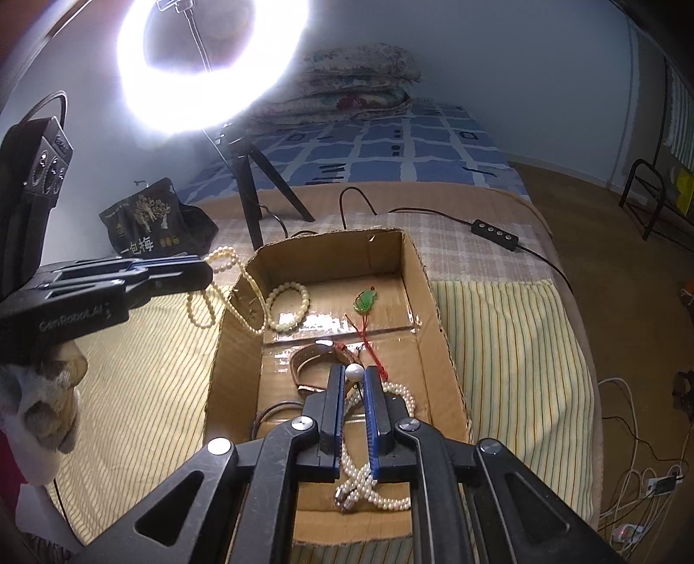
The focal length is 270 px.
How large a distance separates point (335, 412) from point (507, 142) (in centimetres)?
170.8

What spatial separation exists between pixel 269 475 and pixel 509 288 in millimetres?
297

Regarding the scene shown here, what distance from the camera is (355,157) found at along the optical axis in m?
0.600

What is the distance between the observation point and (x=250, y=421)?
0.686 ft

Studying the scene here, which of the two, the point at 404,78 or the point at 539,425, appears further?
the point at 404,78

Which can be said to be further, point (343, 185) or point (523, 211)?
point (343, 185)

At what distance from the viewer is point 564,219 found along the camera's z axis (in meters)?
0.866

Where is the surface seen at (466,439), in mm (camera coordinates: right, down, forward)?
(71, 83, 134)

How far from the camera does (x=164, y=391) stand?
24.6cm

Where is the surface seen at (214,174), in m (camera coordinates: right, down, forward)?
(-0.442, -0.418, 0.725)

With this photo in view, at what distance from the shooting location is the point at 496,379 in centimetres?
20.7

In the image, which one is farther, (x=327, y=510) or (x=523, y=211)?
(x=523, y=211)

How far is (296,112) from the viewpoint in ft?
2.781

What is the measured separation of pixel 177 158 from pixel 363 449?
0.989 m

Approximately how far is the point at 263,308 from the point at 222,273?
0.137m

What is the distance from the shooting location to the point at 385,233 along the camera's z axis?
264mm

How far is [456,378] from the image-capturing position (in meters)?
0.157

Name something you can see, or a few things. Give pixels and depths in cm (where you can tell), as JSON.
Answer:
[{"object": "cream bead bracelet", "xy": [289, 306]}, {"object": "ring light", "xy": [208, 65]}, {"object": "brown strap watch", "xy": [311, 357], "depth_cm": 24.6}, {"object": "strand", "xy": [226, 260]}, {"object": "open cardboard box", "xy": [438, 313]}, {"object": "black tripod", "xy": [254, 191], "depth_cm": 33.1}]
